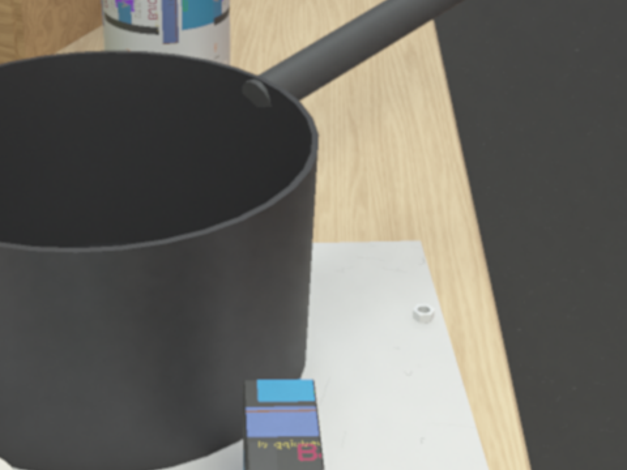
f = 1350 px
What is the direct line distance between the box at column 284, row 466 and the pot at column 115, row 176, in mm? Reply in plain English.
distance from the box at column 284, row 466 to the pot at column 115, row 176 is roughly 280 millimetres

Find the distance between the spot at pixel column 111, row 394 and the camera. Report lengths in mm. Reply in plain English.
The distance from the camera to the spot at pixel column 111, row 394 comes out to 555 millimetres.

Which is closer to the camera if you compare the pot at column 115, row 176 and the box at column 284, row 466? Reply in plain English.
Checking the pot at column 115, row 176 against the box at column 284, row 466, the one with less depth is the box.

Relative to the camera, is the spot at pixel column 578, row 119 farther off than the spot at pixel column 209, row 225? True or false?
true

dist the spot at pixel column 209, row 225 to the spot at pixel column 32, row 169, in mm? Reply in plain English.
Taking depth into account, the spot at pixel column 209, row 225 and the spot at pixel column 32, row 169 are 98 millimetres apart.

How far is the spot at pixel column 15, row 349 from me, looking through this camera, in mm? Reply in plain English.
The estimated depth of the spot at pixel column 15, row 349 from the camera is 544 millimetres.

